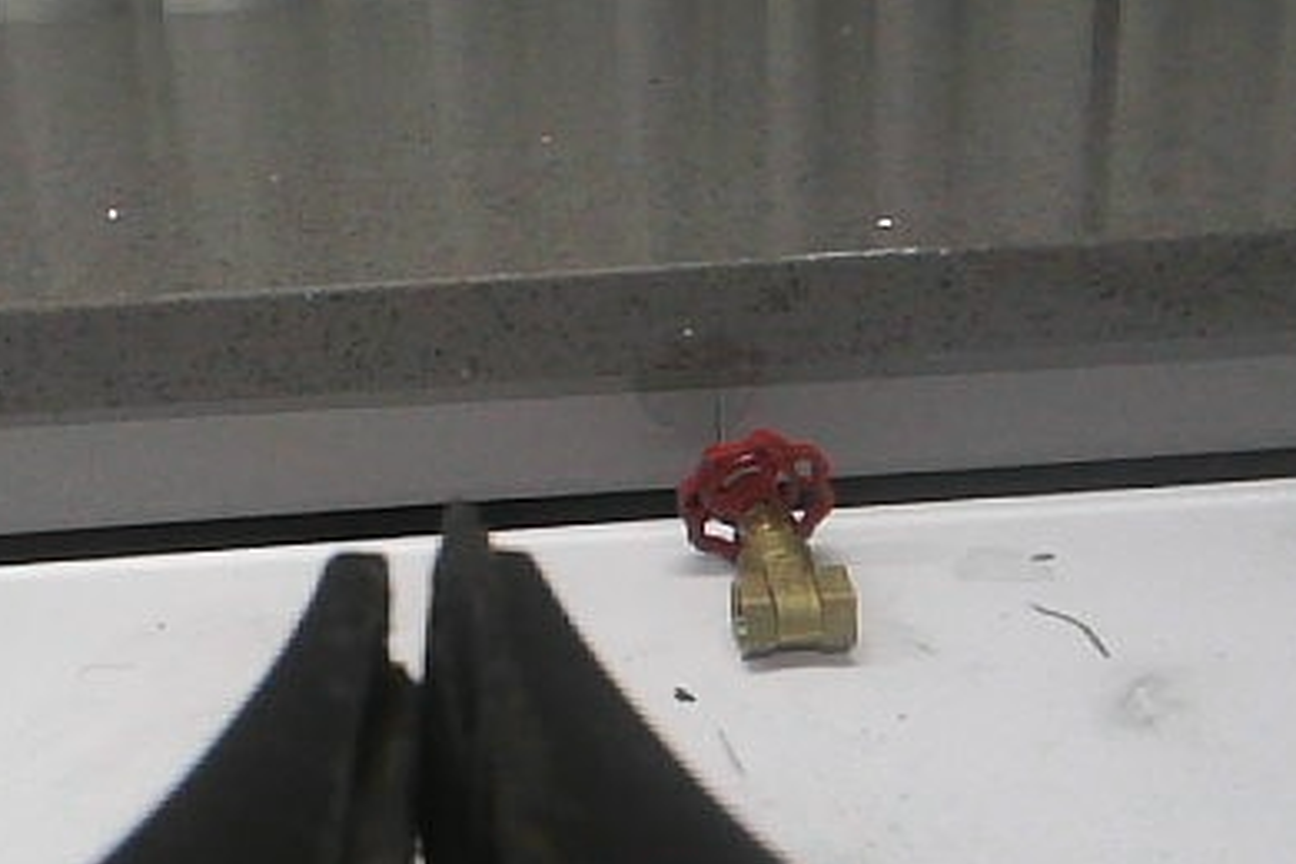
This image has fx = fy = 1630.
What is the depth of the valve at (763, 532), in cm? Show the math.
True size ≈ 7.1 cm
Endpoints: (745, 436), (786, 648)
Apparent size = sqrt((786 - 745)^2 + (648 - 436)^2) = 216 px
Depth = focal length * true size / apparent size = 1630 * 7.1 / 216 = 53.6 cm
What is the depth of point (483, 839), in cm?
8.6
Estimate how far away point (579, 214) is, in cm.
63.2
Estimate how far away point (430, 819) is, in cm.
10.7
